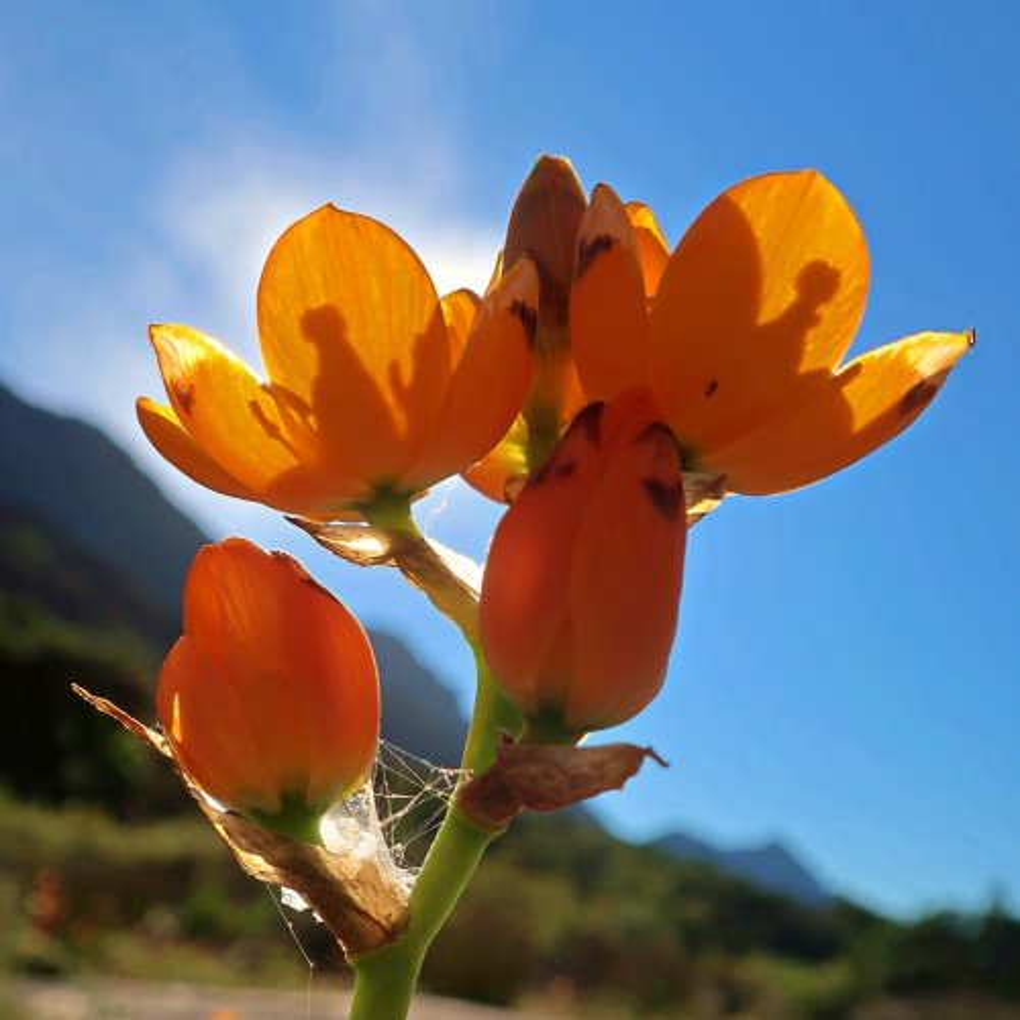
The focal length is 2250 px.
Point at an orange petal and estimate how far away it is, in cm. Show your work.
Location: (625, 572)
Endpoints: (608, 723), (649, 400)
Apparent size = √((649 − 608)² + (723 − 400)²) = 326 px
Actual size ≈ 1.7 cm
Depth = focal length × actual size / apparent size = 2250 × 1.7 / 326 = 11.7 cm
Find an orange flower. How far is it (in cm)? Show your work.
Location: (717, 333)
Endpoints: (508, 264), (945, 378)
Apparent size = √((945 − 508)² + (378 − 264)²) = 452 px
Actual size ≈ 2.5 cm
Depth = focal length × actual size / apparent size = 2250 × 2.5 / 452 = 12.4 cm
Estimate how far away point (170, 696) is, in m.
0.125
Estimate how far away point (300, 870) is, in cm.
12.1
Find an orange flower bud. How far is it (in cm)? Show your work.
Location: (588, 572)
Endpoints: (551, 739), (629, 392)
Apparent size = √((629 − 551)² + (739 − 392)²) = 356 px
Actual size ≈ 1.8 cm
Depth = focal length × actual size / apparent size = 2250 × 1.8 / 356 = 11.4 cm
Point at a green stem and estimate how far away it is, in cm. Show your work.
Location: (441, 857)
Endpoints: (404, 1016), (409, 511)
Apparent size = √((409 − 404)² + (1016 − 511)²) = 505 px
Actual size ≈ 2.7 cm
Depth = focal length × actual size / apparent size = 2250 × 2.7 / 505 = 12.0 cm
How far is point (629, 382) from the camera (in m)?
0.123
